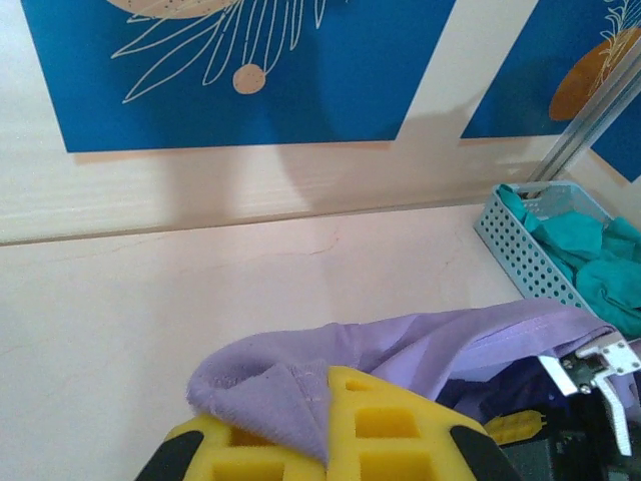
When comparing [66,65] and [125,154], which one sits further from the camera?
[125,154]

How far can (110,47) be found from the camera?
13.86 inches

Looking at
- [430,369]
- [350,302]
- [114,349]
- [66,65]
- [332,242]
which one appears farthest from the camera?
[332,242]

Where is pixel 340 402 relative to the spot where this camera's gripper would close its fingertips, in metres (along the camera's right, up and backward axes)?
(0.002, 0.005, 0.020)

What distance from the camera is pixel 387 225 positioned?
64.1 centimetres

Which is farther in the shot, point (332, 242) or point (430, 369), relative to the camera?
point (332, 242)

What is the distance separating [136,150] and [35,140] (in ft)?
0.305

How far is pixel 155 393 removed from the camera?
0.398 meters

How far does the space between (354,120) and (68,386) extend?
44.1 centimetres

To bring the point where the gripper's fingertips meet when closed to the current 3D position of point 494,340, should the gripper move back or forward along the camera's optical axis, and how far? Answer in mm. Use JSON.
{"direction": "forward", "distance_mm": 165}

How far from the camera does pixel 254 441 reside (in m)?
0.069

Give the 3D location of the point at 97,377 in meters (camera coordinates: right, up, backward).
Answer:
(-0.226, -0.139, -0.395)

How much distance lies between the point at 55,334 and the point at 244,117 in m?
0.312

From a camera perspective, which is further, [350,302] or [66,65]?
[350,302]

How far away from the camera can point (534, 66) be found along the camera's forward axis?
1.850 feet

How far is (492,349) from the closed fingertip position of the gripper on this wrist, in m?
0.204

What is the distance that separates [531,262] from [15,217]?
0.680 m

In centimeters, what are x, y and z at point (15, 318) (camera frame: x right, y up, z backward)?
(-32.4, -8.3, -41.3)

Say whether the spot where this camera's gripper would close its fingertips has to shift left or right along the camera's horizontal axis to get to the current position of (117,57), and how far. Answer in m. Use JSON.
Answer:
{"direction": "left", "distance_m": 0.189}

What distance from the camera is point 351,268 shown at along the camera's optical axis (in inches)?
22.24

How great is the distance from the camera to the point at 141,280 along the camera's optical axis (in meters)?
0.476

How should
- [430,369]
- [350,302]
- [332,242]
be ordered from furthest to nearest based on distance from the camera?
[332,242] → [350,302] → [430,369]

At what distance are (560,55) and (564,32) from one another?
39 millimetres

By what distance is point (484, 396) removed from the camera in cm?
33.9

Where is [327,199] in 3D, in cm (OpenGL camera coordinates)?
(0.9, 6.3, -62.1)

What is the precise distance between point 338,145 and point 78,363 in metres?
0.399

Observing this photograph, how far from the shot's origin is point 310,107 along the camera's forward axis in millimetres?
479
